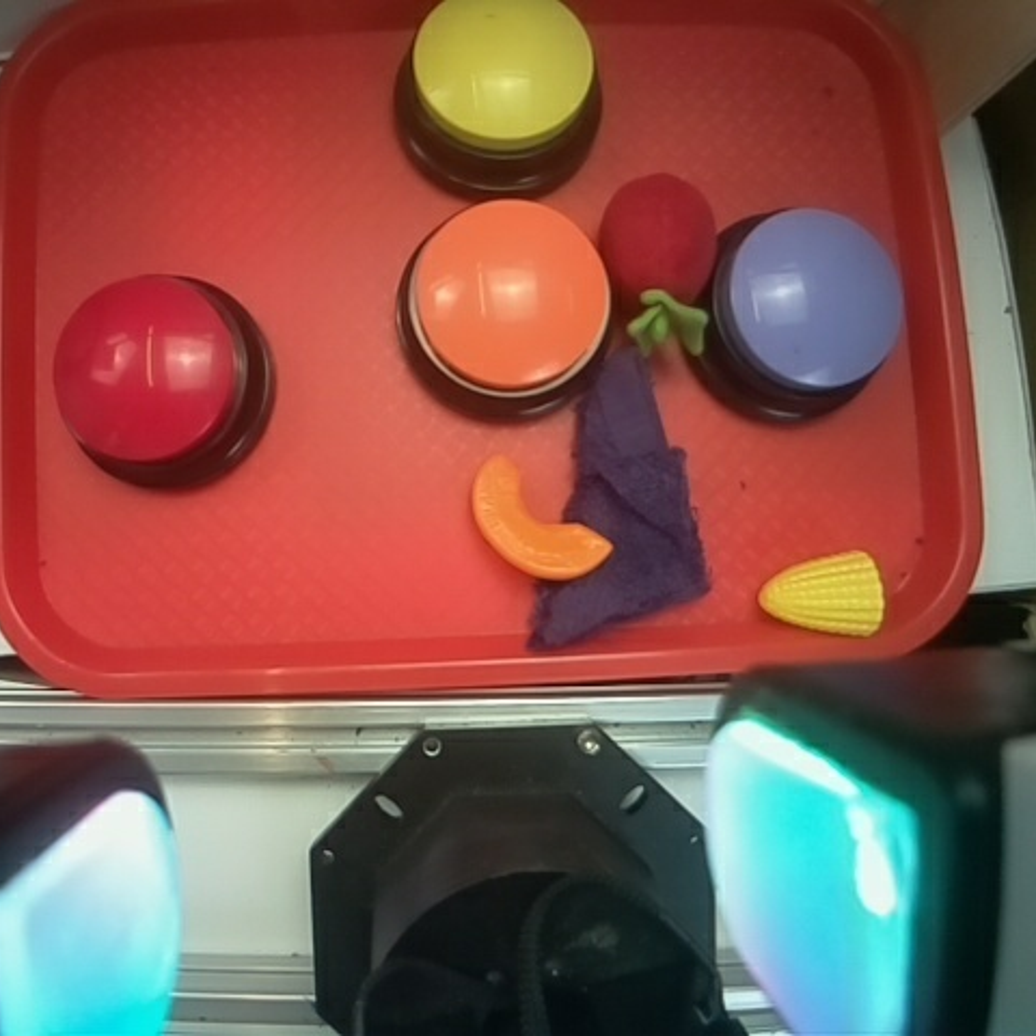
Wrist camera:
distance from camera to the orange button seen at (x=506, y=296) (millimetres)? 262 millimetres
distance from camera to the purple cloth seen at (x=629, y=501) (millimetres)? 275 millimetres
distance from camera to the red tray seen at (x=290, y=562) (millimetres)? 293 millimetres
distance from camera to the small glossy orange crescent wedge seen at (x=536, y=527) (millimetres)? 277 millimetres
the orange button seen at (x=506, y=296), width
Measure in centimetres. 7.6 centimetres
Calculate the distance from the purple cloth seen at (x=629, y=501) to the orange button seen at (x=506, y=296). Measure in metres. 0.090 metres
